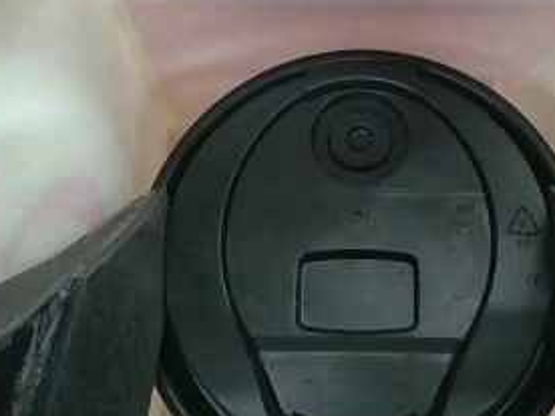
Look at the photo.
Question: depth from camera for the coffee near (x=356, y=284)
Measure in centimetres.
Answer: around 14.3 centimetres

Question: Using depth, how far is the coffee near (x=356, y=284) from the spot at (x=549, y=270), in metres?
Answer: around 0.034 metres

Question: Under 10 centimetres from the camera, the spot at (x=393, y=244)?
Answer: no

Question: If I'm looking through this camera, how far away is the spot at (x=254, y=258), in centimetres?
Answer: around 14.5 centimetres

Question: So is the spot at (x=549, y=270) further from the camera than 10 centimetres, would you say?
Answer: yes

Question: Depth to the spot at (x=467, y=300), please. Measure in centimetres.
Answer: around 13.9 centimetres

